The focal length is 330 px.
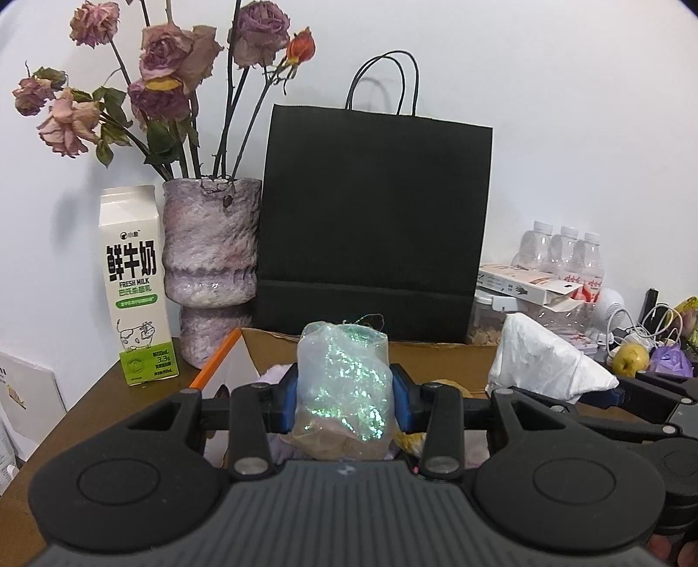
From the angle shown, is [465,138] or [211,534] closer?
[211,534]

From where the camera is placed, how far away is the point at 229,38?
0.718 feet

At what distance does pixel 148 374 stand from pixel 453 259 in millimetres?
389

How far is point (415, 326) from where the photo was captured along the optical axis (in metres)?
0.38

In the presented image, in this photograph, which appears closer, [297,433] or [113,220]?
[297,433]

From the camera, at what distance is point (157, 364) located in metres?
0.34

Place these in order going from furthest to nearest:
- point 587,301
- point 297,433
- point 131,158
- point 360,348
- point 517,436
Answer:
point 587,301
point 131,158
point 360,348
point 297,433
point 517,436

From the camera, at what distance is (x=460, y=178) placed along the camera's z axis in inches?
12.86

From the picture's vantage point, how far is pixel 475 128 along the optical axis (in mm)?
309

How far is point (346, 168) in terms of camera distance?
13.01 inches

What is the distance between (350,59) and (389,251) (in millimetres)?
295

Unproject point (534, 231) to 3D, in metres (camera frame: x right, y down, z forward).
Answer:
(0.294, -0.093, 0.446)

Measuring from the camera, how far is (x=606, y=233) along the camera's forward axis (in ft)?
1.54

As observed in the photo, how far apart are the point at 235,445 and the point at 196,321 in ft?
1.12

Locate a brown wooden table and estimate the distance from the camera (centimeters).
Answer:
(88, 401), 27.5 centimeters

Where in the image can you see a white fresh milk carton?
(135, 284)

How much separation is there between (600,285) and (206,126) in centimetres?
69.4

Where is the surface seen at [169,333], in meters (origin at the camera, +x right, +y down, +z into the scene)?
(-0.214, 0.051, 0.347)

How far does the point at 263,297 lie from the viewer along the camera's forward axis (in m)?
0.36
